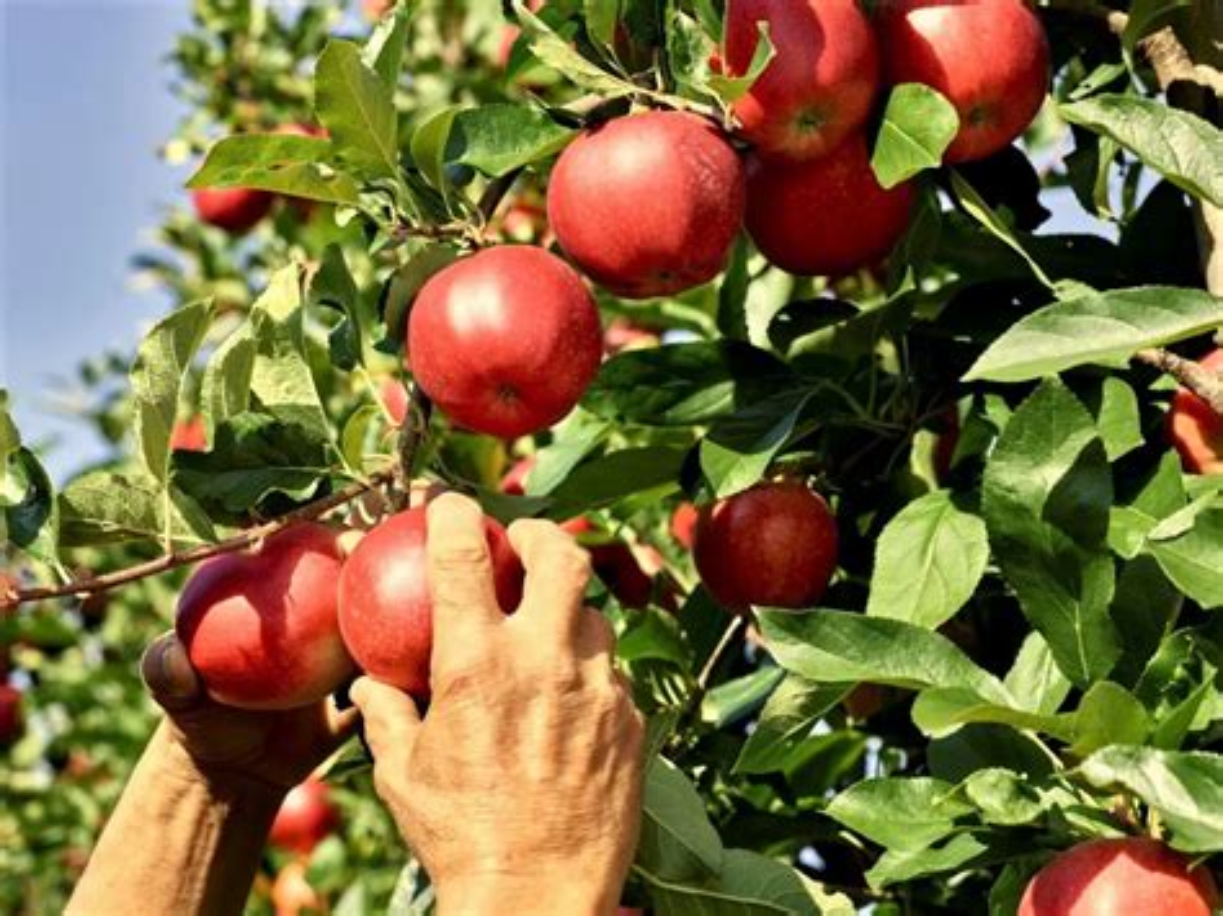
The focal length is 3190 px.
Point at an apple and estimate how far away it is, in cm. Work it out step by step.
Location: (504, 339)
Opposite edges: (408, 362), (597, 316)
Size in the image = √((597 − 408)² + (362 − 316)²) = 195 px
Real size ≈ 7.4 cm
Distance from the camera = focal length × real size / size in the image = 3190 × 7.4 / 195 = 121.1 cm
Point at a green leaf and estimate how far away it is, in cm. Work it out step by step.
Location: (1056, 527)
Opposite edges: (1035, 393), (1082, 685)
Size in the image = √((1082 − 1035)² + (685 − 393)²) = 296 px
Real size ≈ 10.9 cm
Distance from the camera = focal length × real size / size in the image = 3190 × 10.9 / 296 = 117.5 cm
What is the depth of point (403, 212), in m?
1.289
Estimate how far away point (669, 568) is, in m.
1.647
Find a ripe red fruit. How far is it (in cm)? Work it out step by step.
Location: (648, 202)
Opposite edges: (553, 228), (741, 179)
Size in the image = √((741 − 553)² + (228 − 179)²) = 194 px
Real size ≈ 7.4 cm
Distance from the camera = focal length × real size / size in the image = 3190 × 7.4 / 194 = 121.7 cm
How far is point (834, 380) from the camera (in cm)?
138.0
